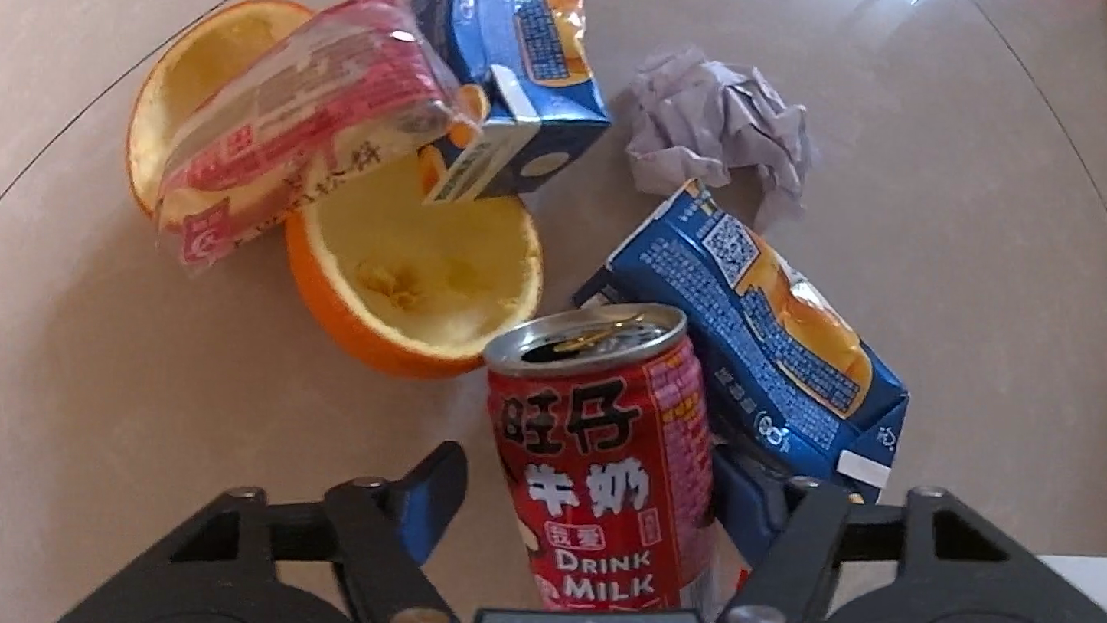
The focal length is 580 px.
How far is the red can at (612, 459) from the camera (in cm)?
12.3
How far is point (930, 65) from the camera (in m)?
0.27
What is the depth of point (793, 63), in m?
0.24
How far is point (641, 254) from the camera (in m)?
0.15
